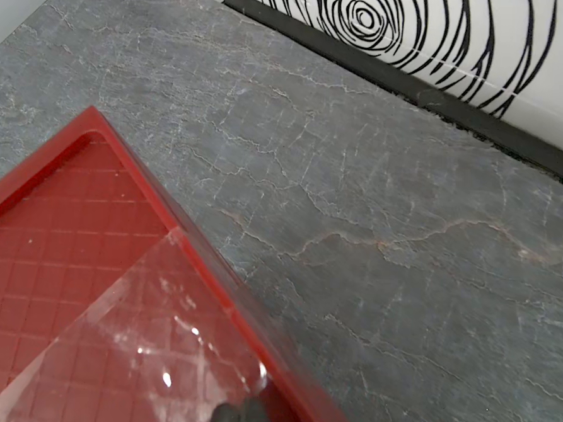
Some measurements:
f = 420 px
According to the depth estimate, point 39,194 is 5.8 in from the camera.
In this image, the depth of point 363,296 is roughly 13.0 in.
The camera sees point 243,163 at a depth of 15.1 in.
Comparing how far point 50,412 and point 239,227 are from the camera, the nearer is point 50,412.
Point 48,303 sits 5.2 in from the camera.
